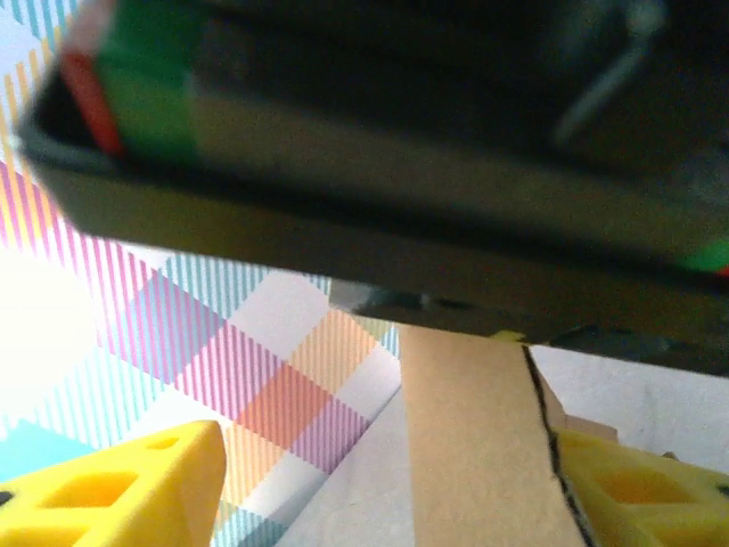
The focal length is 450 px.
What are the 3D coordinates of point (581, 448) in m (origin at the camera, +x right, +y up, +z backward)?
(0.038, -0.030, -0.076)

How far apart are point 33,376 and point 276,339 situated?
0.22 meters

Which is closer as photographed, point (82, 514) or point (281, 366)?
point (82, 514)

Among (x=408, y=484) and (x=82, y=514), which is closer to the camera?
(x=82, y=514)

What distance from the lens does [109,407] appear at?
1.412 ft

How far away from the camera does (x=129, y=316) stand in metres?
0.41

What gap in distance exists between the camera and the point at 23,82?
33.0 centimetres

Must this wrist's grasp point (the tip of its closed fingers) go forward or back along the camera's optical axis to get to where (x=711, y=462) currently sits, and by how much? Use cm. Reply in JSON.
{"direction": "forward", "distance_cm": 26.6}

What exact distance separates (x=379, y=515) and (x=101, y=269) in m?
0.39

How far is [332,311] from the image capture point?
0.52 metres

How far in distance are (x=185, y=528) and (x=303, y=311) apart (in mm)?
430

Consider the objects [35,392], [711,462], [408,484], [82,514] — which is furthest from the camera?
[408,484]

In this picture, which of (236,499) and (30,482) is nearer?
(30,482)

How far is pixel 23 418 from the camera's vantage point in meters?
0.40

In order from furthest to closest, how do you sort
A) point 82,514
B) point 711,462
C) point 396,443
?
point 396,443
point 711,462
point 82,514

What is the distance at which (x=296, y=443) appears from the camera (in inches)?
21.80

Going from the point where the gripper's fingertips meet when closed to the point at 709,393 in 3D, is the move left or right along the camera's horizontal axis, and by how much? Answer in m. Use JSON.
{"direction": "right", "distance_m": 0.306}

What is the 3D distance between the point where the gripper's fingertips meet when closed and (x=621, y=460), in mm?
47

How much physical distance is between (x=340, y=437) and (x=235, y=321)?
0.23 meters

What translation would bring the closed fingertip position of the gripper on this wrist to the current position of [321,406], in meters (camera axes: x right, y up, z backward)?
(-0.046, -0.128, -0.462)

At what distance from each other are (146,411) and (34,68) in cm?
31.7

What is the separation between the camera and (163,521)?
0.07 metres

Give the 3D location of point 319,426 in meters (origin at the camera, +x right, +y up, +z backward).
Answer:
(-0.049, -0.191, -0.563)

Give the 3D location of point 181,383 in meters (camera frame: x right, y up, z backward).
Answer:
(-0.182, -0.112, -0.459)

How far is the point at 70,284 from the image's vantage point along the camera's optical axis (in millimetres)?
383

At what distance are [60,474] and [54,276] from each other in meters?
0.37

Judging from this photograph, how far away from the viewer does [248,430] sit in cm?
51.5
